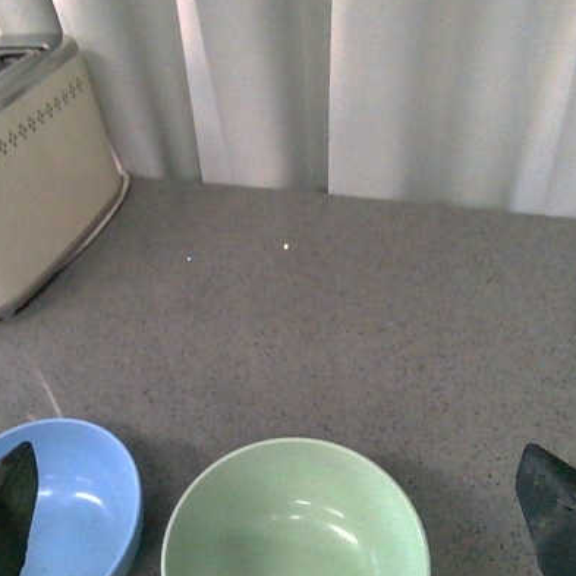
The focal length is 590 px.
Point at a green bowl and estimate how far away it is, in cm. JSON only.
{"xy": [296, 548], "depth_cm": 33.6}
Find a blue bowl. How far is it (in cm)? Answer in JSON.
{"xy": [88, 507], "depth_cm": 37.7}
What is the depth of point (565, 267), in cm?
47.5
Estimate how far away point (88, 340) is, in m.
0.505
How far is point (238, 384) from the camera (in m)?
0.443
